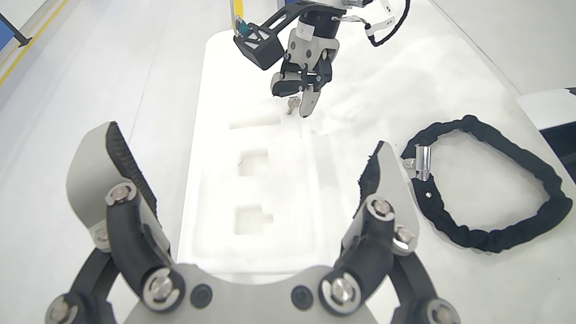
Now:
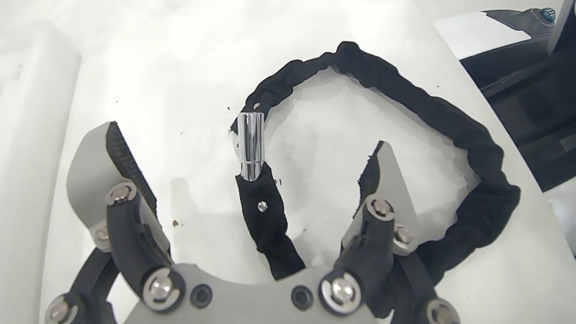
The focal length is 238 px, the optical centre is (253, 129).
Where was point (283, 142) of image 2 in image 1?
[432, 166]
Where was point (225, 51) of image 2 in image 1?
[388, 113]
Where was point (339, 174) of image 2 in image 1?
[468, 186]
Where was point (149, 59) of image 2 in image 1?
[342, 113]
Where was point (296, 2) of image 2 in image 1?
[429, 87]
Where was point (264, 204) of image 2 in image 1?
[430, 193]
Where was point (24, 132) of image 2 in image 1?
[293, 143]
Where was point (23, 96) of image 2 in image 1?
[290, 125]
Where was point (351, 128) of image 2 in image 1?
[473, 162]
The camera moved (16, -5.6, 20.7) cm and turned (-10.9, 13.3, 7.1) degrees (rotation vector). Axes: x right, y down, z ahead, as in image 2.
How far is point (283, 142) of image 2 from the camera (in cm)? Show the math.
Match in image 1: (432, 166)
Lens distortion: too large to triangulate
Depth: about 20.0 cm
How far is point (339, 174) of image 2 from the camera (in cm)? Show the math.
Match in image 1: (468, 186)
Lens distortion: too large to triangulate
Depth: about 18.6 cm
